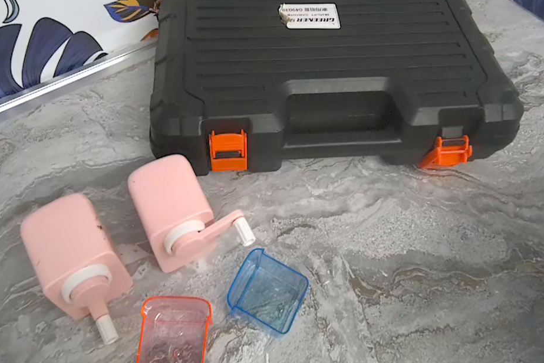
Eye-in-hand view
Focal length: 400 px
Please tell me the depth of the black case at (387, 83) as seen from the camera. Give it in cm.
Approximately 39.1 centimeters.
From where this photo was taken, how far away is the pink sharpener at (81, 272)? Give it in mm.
Looks like 284 millimeters.
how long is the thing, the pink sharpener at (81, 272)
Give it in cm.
Roughly 11.2 centimeters at its longest.
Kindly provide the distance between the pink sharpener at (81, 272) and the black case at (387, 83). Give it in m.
Around 0.314 meters, point to point.
